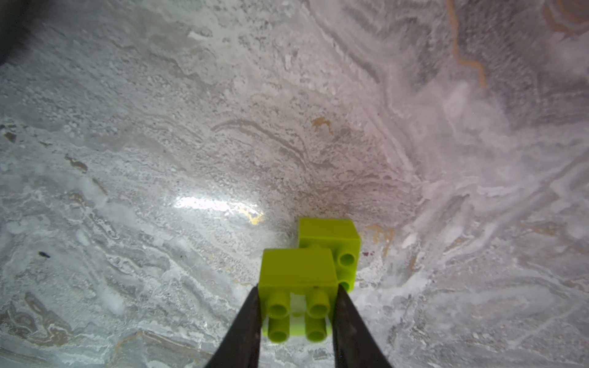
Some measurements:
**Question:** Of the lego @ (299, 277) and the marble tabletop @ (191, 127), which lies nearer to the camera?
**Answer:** The lego.

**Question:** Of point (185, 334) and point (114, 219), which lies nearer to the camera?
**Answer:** Point (114, 219).

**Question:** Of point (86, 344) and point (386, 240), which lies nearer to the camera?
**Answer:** Point (386, 240).

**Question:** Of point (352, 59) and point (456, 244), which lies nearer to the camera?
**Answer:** Point (352, 59).

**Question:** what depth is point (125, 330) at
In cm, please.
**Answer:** 15.3 cm.

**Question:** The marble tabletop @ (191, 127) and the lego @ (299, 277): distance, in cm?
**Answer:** 8.6 cm.

